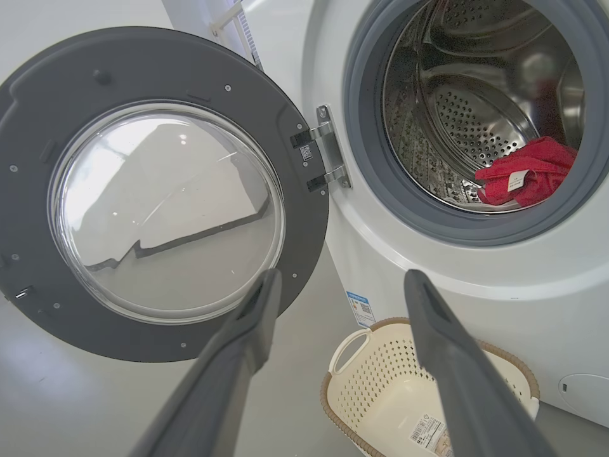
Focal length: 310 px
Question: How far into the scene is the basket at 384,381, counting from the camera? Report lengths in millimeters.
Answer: The basket at 384,381 sits about 551 mm away.

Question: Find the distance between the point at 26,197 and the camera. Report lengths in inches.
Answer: Its depth is about 14.1 in.

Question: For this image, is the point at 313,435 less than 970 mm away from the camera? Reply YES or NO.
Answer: YES

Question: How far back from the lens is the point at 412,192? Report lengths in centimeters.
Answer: Looks like 47.0 cm.

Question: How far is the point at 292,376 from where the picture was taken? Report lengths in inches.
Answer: 26.4 in from the camera.

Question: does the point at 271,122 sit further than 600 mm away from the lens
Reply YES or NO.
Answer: NO

